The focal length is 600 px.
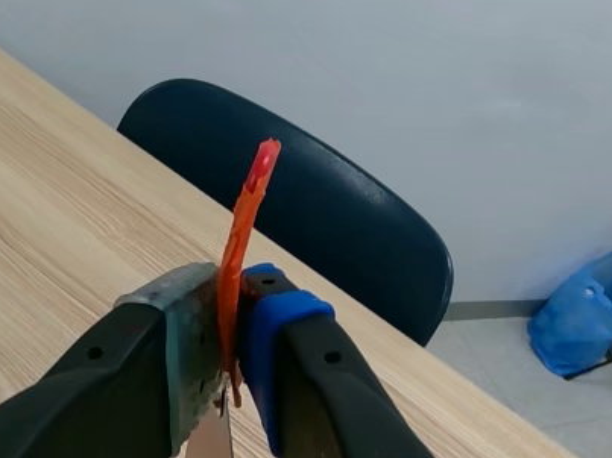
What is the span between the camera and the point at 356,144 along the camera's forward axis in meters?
1.23

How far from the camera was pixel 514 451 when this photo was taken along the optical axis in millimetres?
528

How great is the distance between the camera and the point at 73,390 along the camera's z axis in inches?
2.95

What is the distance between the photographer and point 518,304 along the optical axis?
1.89 meters

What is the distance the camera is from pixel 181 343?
10.4 cm

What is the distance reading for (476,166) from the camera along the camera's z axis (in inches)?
54.87

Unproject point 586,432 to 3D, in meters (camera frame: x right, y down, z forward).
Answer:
(0.799, 0.581, 1.665)

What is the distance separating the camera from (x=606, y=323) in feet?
5.74

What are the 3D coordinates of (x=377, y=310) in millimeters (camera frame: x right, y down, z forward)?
(76, 88, 639)

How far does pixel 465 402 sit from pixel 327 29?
27.78 inches

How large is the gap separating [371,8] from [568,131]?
641 mm

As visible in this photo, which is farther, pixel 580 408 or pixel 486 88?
pixel 580 408

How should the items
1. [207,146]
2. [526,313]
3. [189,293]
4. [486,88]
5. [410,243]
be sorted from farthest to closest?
1. [526,313]
2. [486,88]
3. [207,146]
4. [410,243]
5. [189,293]

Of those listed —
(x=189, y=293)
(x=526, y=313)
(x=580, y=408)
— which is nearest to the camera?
(x=189, y=293)

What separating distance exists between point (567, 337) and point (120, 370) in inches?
76.79

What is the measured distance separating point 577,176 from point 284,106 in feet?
2.81

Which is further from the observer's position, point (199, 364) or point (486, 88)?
point (486, 88)

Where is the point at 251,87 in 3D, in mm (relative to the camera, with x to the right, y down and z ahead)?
(-97, -248, 1061)

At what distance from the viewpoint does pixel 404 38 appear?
110.1 centimetres

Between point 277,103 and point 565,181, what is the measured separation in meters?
0.84

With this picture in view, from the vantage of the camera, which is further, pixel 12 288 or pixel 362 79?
pixel 362 79

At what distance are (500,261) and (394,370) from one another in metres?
1.23

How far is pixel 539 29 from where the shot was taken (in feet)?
3.90
